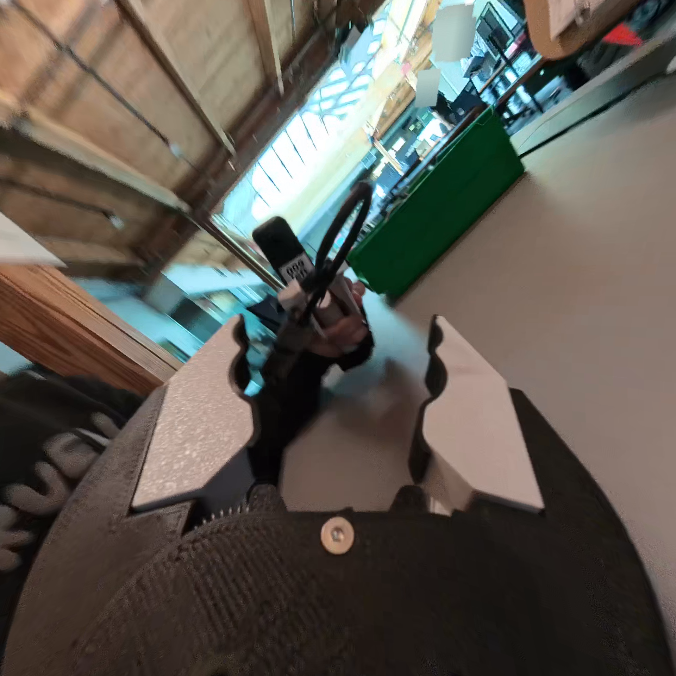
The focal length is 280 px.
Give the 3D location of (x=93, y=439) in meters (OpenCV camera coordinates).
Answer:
(-0.249, 0.103, 0.288)

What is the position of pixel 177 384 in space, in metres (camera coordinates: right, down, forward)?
(-0.049, 0.014, 0.087)

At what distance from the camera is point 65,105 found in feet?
8.196

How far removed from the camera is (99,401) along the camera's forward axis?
0.338m

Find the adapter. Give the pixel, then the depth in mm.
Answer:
(292, 331), 268 mm

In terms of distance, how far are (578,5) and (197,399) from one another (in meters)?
0.437

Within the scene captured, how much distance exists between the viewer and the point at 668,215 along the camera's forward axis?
167 millimetres

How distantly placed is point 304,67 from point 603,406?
6414 mm

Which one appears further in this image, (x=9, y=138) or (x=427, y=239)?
(x=9, y=138)

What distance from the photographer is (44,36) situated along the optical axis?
207.6 cm

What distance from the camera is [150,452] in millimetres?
67

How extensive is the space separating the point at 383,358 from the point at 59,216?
4.589 m

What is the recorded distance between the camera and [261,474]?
378mm

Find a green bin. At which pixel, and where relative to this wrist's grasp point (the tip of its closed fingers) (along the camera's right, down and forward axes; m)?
(439, 219), offset (0.153, -0.164, 0.276)

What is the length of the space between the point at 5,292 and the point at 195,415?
1.028m

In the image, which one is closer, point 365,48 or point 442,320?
point 442,320

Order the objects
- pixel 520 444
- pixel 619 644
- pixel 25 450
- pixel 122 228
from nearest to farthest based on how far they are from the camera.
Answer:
1. pixel 619 644
2. pixel 520 444
3. pixel 25 450
4. pixel 122 228

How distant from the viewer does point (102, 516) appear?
5.6cm

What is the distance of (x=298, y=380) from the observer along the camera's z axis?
37.3cm
